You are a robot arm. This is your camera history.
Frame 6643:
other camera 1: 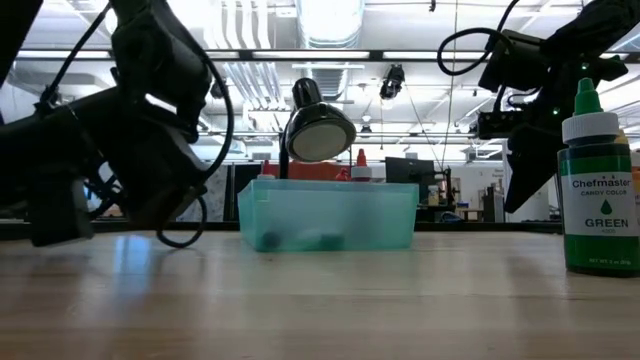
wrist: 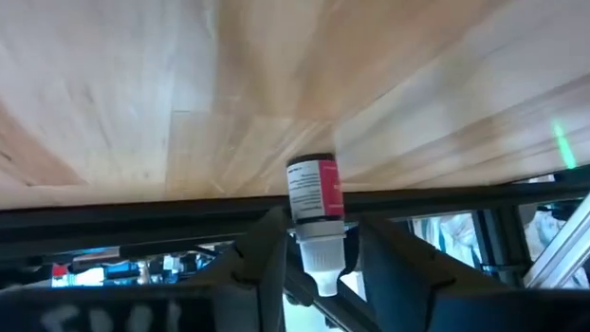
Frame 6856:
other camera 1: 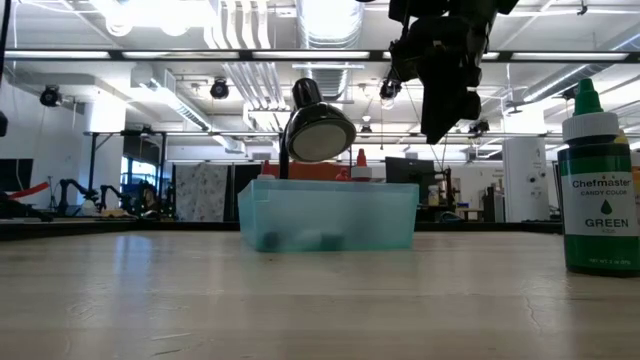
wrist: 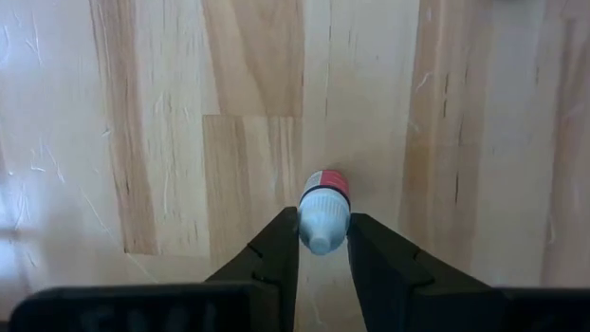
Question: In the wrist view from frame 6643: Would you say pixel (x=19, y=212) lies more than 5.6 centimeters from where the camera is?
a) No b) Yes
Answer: b

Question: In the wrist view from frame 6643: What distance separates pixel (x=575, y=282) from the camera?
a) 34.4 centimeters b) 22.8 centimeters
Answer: b

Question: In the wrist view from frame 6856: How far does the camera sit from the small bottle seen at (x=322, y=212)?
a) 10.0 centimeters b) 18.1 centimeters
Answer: a

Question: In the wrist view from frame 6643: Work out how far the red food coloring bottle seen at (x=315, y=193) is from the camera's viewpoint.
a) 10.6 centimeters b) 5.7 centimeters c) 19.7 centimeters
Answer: a

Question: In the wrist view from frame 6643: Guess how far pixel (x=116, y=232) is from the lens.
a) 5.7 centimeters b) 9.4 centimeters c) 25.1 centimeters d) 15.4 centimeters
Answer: d

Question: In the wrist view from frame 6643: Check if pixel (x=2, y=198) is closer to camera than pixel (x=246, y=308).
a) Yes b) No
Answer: b

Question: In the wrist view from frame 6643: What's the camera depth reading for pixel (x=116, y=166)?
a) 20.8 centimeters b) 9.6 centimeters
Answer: b

